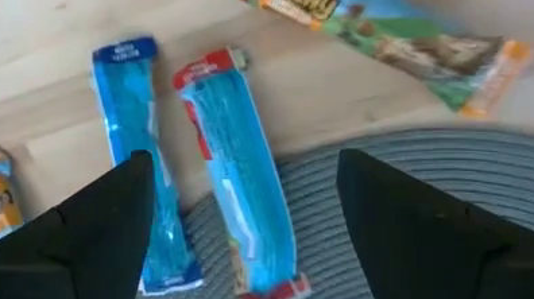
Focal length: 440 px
What distance lies between the blue Chewy bar at (123, 59) and the tips of the gripper in centimeters? Return JSON. Answer: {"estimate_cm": 12.3}
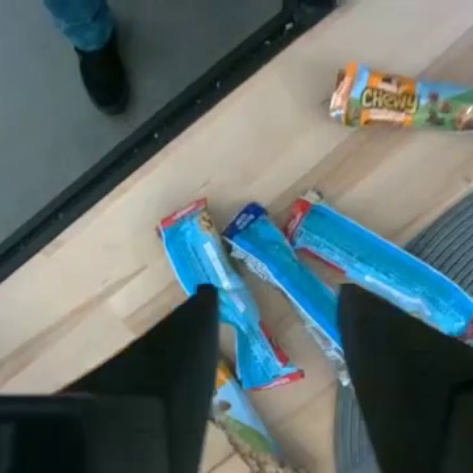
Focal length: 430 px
What distance lies between the blue Chewy bar at (195, 251) and the tips of the gripper in centimeters? Return JSON. Answer: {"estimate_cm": 14.8}
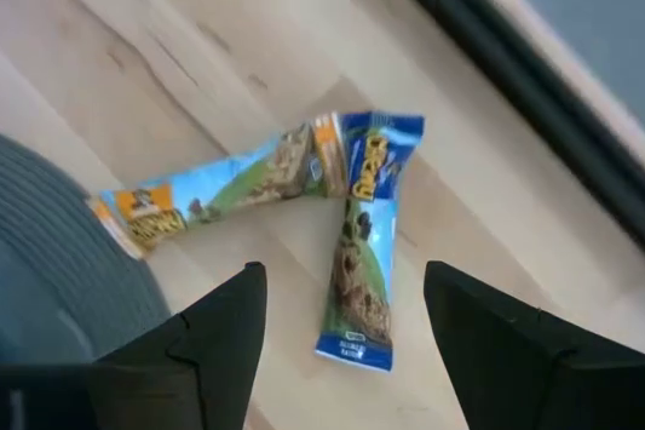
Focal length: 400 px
What distance lies between the wrapper at (380, 135) and the tips of the gripper in centimeters? Return JSON. Answer: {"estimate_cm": 10.2}
